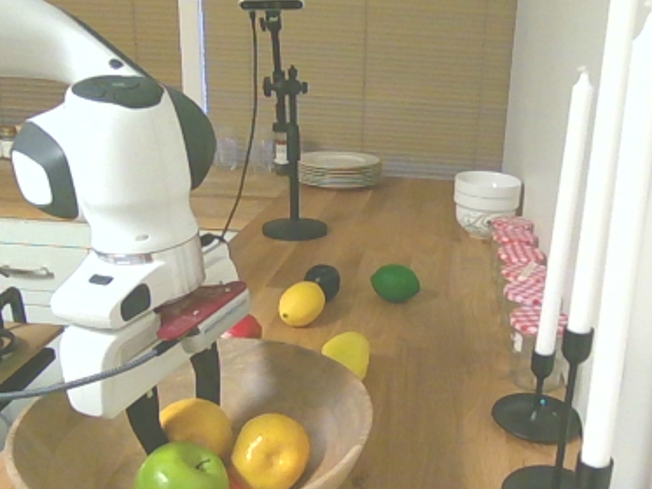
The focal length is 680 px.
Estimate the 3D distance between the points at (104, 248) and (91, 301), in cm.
5.3
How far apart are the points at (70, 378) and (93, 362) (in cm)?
3.2
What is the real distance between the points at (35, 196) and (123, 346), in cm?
14.7
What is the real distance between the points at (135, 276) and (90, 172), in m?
0.088
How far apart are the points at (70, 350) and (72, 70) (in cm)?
32.4
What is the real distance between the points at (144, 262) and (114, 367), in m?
0.087
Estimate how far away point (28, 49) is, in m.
0.681
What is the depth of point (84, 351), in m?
0.526
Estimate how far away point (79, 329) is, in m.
0.534
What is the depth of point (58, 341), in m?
0.537
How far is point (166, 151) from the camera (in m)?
0.535
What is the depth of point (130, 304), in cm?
53.5
